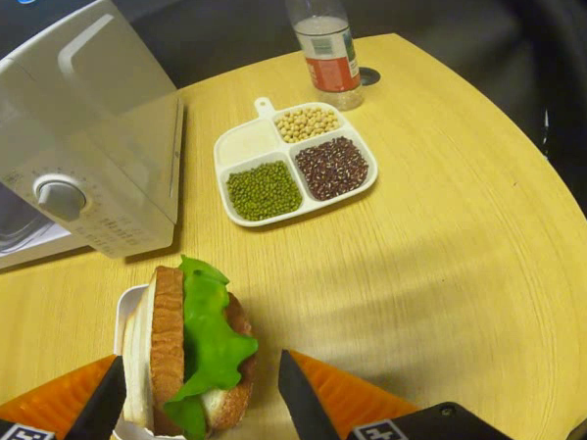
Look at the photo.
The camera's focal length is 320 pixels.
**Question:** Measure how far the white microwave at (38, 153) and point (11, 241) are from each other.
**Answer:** 11.3 in

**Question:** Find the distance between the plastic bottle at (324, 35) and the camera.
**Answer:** 10.2 in

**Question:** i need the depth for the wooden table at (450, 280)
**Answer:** 8.7 in

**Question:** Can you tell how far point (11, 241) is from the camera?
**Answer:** 12.0 in

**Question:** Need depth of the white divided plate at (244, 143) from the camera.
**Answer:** 13.8 in

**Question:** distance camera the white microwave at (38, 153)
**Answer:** 6.0 in

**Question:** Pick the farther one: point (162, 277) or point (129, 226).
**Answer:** point (129, 226)

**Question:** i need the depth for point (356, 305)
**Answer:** 8.9 in

